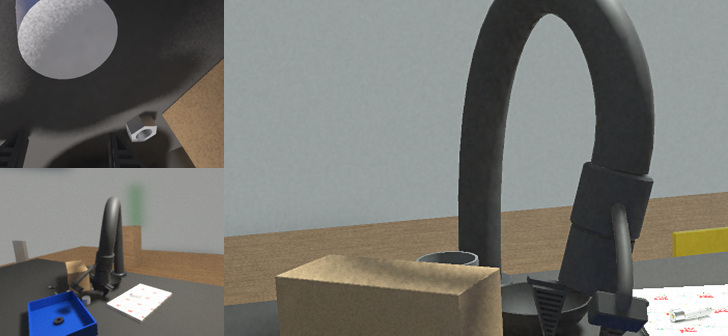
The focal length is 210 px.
Operator: How far back from the lens is the nut seen at (140, 126)? A rough figure will do.
Robot: 6 in
Operator: How far back from the lens is pixel (57, 136)? A rough figure will do.
Robot: 6 in
Operator: How far back from the lens is pixel (176, 5)? A rough figure will do.
Robot: 4 in
Operator: How far back from the lens is pixel (120, 3)? A rough figure will do.
Robot: 4 in
Operator: How far back from the lens is pixel (126, 31)? A rough figure will do.
Robot: 4 in
Operator: How far back from the lens is pixel (192, 10)? A rough figure will do.
Robot: 4 in
